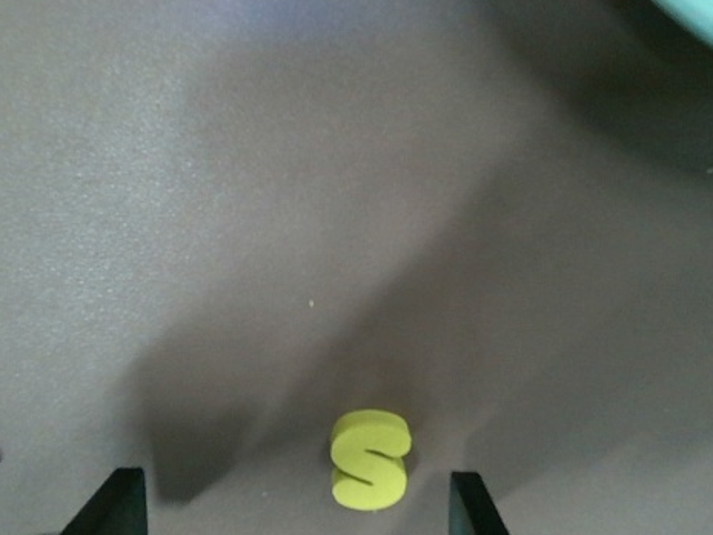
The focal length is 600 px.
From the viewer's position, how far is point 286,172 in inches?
5.44

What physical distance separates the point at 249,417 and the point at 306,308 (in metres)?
0.033

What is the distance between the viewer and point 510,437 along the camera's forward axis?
0.156 metres

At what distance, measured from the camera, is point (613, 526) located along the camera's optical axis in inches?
6.41

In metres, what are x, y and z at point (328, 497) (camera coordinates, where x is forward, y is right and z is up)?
(0.159, -0.008, -0.062)

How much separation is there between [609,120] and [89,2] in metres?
0.118

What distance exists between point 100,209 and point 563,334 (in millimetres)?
116

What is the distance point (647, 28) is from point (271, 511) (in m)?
0.149

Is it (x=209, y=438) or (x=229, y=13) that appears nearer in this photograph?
(x=229, y=13)

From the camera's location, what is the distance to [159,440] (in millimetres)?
154

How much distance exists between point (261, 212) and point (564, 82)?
7.5 cm

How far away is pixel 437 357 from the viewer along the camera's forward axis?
15.0cm

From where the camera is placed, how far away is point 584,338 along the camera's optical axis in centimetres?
15.0

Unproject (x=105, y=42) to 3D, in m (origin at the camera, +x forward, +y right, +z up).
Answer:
(0.130, -0.056, 0.050)

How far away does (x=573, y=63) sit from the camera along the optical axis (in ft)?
0.435

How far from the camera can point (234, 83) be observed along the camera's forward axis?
0.133 metres

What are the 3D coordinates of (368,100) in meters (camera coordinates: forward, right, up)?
(0.135, 0.003, 0.038)

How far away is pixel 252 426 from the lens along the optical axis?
15.3 cm

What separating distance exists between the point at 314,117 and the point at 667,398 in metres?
0.114
